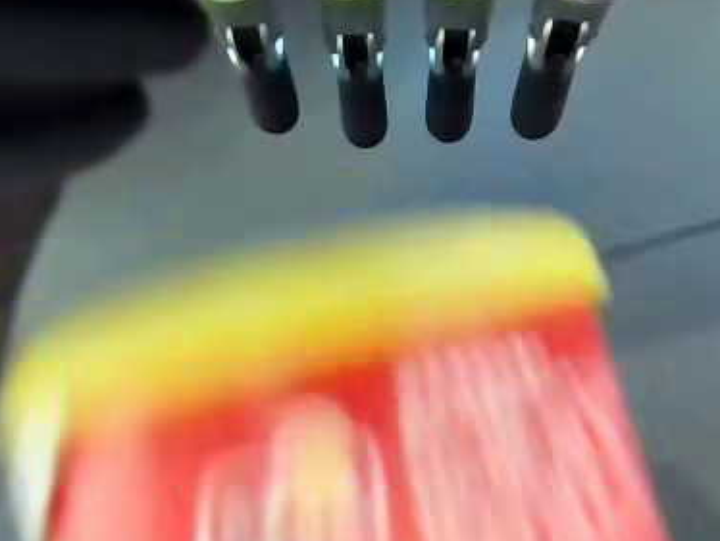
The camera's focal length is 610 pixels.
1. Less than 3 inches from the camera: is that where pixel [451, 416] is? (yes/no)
No
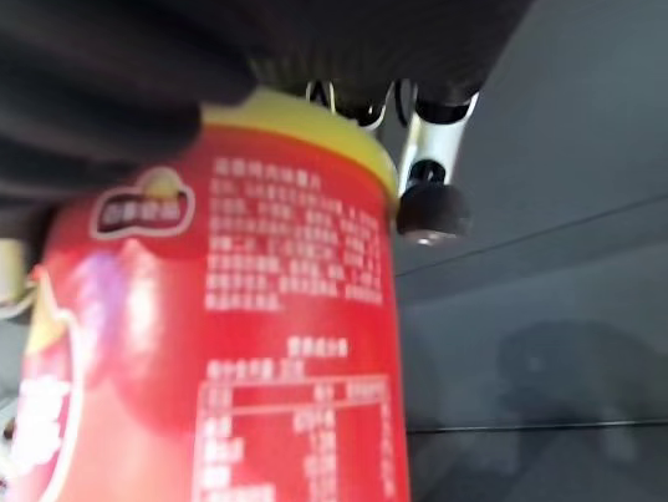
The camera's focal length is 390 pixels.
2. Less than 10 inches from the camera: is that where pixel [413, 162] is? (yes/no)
Yes
